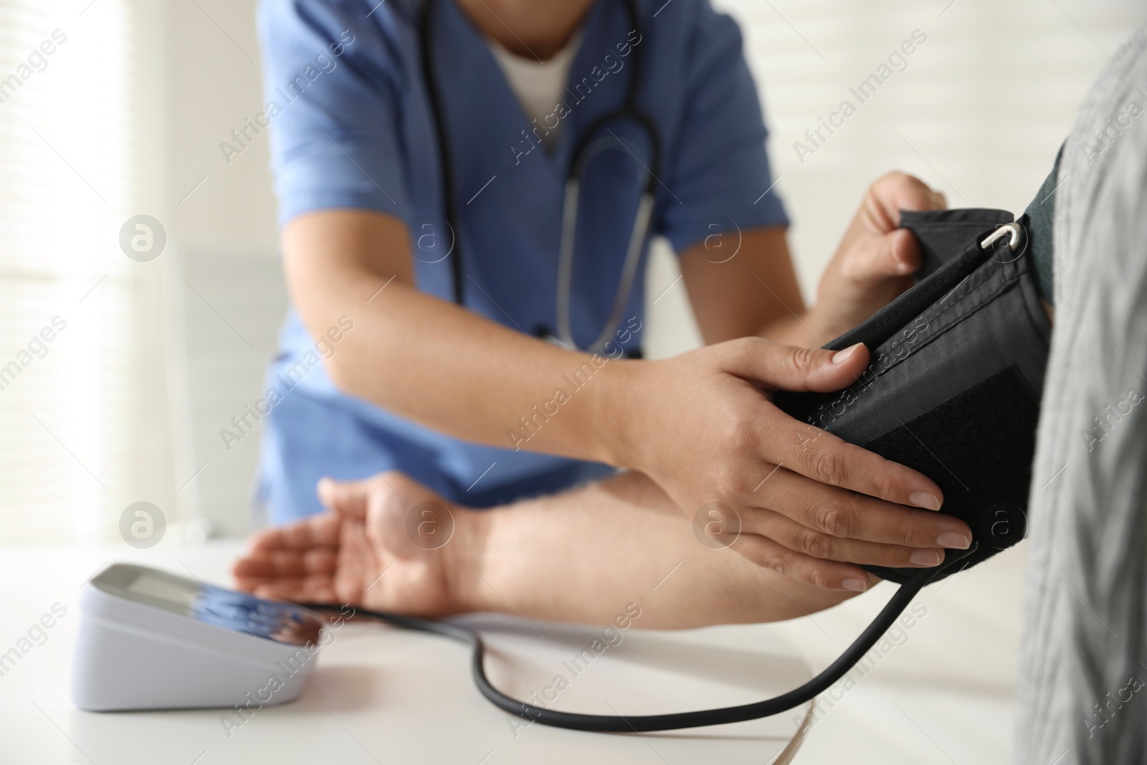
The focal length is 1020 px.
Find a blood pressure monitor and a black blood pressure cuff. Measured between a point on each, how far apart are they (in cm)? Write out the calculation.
Blood pressure monitor: at (187, 644), depth ≈ 52.0 cm
Black blood pressure cuff: at (952, 375), depth ≈ 46.5 cm
Gap in the image plane ≈ 39.3 cm
Depth gap = 52.0 − 46.5 = 5.5 cm
Straight-line distance = √(gap in the image plane² + depth gap²) = √(39.3² + 5.5²) = 39.7 cm
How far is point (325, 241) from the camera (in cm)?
75.0
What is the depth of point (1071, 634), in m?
0.344
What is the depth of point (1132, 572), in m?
0.338
